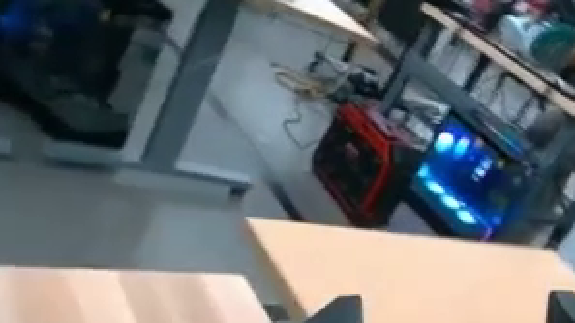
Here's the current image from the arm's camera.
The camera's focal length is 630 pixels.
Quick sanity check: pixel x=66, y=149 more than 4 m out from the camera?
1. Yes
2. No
2
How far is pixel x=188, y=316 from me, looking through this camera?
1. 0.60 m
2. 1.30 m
1
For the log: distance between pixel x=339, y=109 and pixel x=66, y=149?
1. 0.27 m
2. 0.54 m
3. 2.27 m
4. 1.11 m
4
